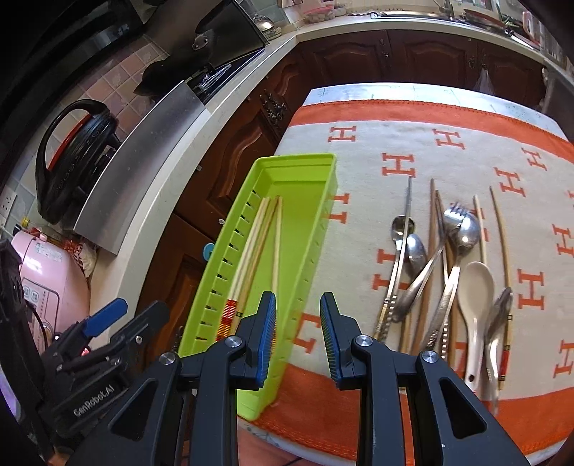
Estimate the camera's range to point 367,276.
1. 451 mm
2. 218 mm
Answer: 2.
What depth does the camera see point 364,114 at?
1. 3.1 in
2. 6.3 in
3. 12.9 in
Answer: 3.
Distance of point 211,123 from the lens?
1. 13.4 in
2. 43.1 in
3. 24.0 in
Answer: 1.
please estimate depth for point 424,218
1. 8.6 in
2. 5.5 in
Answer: 1.
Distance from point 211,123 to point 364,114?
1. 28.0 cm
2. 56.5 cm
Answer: 1.
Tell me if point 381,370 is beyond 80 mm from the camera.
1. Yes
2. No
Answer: 2.
